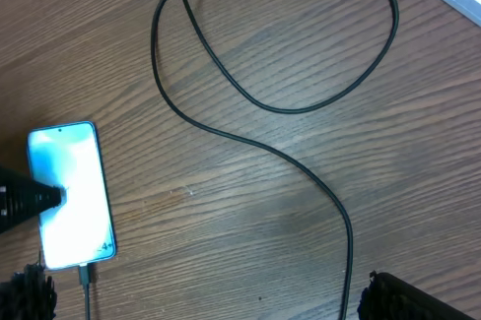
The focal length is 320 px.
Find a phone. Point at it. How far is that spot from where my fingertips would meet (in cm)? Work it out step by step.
Where the fingertips would meet: pixel (215, 288), depth: about 9.5 cm
Phone: pixel (64, 148), depth: about 37.5 cm
Ahead = object depth - fingertip depth = 37.5 - 9.5 = 28.0 cm
Right of the fingertips: about -17.8 cm
Down from the fingertips: about -6.2 cm
Total distance = sqrt(ahead^2 + right^2 + down^2) = sqrt(28.0^2 + (-17.8)^2 + (-6.2)^2) = 33.8 cm
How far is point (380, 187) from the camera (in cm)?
31.0
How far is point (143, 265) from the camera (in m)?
0.36
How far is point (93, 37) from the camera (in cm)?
38.1
